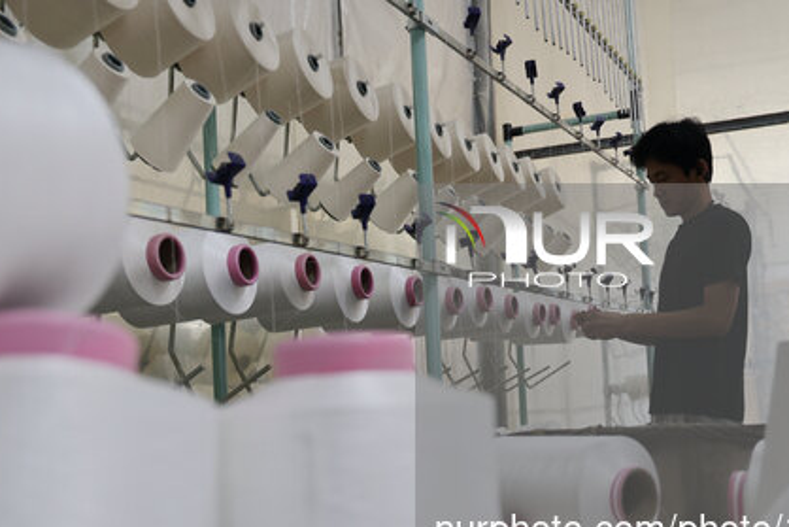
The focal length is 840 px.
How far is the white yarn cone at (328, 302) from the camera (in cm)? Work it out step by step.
Edges: (259, 317), (367, 313)
Physical span ≈ 22.8 cm
Apparent span = √((367 − 259)² + (317 − 313)²) = 108 px
Distance = focal length × physical span / apparent span = 840 × 22.8 / 108 = 177.3 cm
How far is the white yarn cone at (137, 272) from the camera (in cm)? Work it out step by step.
Edges: (138, 218), (138, 306)
Physical span ≈ 13.4 cm
Apparent span = 306 − 218 = 88 px
Distance = focal length × physical span / apparent span = 840 × 13.4 / 88 = 127.9 cm
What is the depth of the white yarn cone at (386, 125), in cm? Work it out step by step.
Edges: (382, 85), (382, 162)
Physical span ≈ 20.6 cm
Apparent span = 162 − 85 = 77 px
Distance = focal length × physical span / apparent span = 840 × 20.6 / 77 = 224.7 cm
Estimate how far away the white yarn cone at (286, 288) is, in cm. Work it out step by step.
Edges: (282, 245), (282, 331)
Physical span ≈ 16.5 cm
Apparent span = 331 − 245 = 86 px
Distance = focal length × physical span / apparent span = 840 × 16.5 / 86 = 161.2 cm
